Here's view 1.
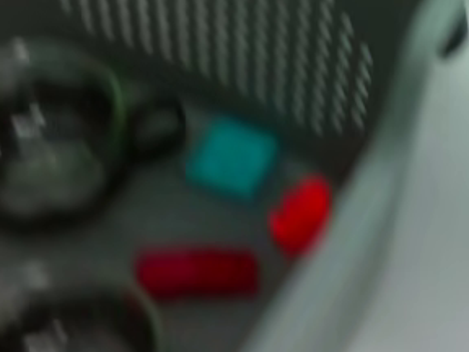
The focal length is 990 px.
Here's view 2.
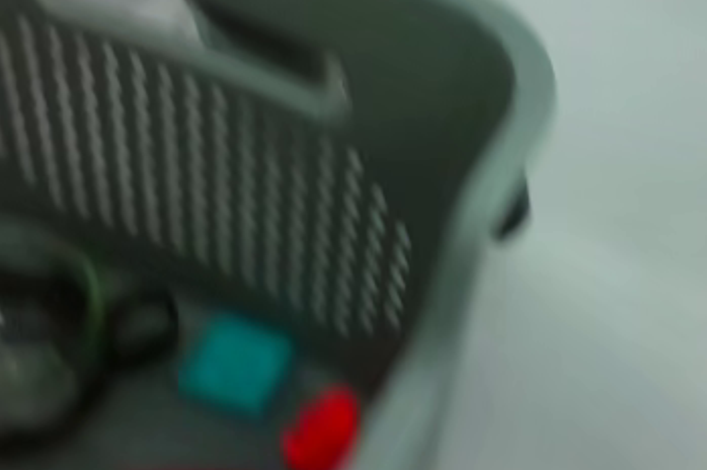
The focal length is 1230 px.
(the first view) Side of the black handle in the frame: left.
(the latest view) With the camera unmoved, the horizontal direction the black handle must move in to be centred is right.
